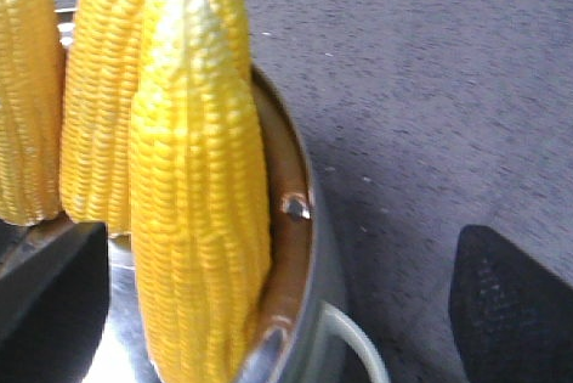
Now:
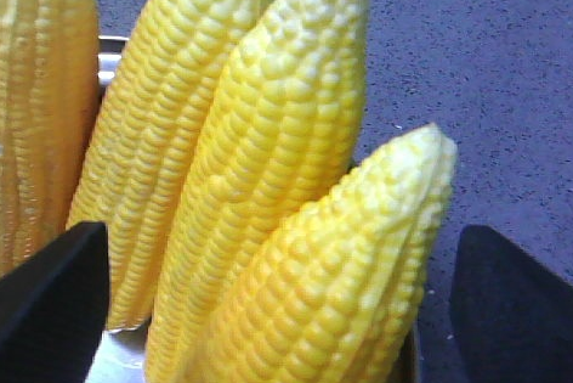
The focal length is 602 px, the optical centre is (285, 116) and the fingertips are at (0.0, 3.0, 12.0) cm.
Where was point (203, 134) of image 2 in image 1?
[140, 64]
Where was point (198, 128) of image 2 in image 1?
[138, 61]
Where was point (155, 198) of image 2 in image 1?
[121, 121]
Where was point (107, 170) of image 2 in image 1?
[81, 106]
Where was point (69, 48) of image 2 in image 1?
[34, 17]
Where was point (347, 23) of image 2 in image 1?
out of view
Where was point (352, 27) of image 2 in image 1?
out of view
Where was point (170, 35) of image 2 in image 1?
out of view
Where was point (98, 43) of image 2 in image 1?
[56, 15]
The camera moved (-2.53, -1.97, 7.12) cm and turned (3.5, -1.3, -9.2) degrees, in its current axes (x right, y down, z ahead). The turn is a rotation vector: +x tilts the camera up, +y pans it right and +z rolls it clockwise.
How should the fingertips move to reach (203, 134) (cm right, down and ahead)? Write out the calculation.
Match in image 1: (140, 64)
Lens distortion: small
Without the rotation = (140, 64) rotated by (-3.5, 1.3, 9.2) degrees = (162, 80)
Parallax in y = 80 − 134 = -54 px
Pixels from centre = 80 − 116 = -36 px
Depth = (focal length × move down − pixels from centre × move ahead) / parallax = (602 × (-1.97) − (-36) × 7.12) / (-54) = (-1185.94 − (-256.32)) / (-54) = -929.62 / (-54) = 17.2 cm
Right of the camera = (x − centre x) × depth / focal length = (203 − 285) × 17.2 / 602 = -2.3 cm
Down from the camera = (y − centre y) × depth / focal length = (134 − 116) × 17.2 / 602 = 0.5 cm
Offset = (right, down, depth) − fingertips = (-2.3, 0.5, 17.2) − (0.0, 3.0, 12.0) = (-2.3, -2.5, 5.2) cm
Between the fingers? no
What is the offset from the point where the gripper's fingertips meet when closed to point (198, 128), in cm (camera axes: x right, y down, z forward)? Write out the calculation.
Match in image 1: (138, 61)
Lens distortion: small
Without the rotation = (138, 61) rotated by (-3.5, 1.3, 9.2) degrees = (161, 77)
Parallax in y = 77 − 128 = -51 px
Pixels from centre = 77 − 116 = -39 px
Depth = (focal length × move down − pixels from centre × move ahead) / parallax = (602 × (-1.97) − (-39) × 7.12) / (-51) = (-1185.94 − (-277.68)) / (-51) = -908.26 / (-51) = 17.8 cm
Right of the camera = (x − centre x) × depth / focal length = (198 − 285) × 17.8 / 602 = -2.6 cm
Down from the camera = (y − centre y) × depth / focal length = (128 − 116) × 17.8 / 602 = 0.4 cm
Offset = (right, down, depth) − fingertips = (-2.6, 0.4, 17.8) − (0.0, 3.0, 12.0) = (-2.6, -2.6, 5.8) cm
Between the fingers? no
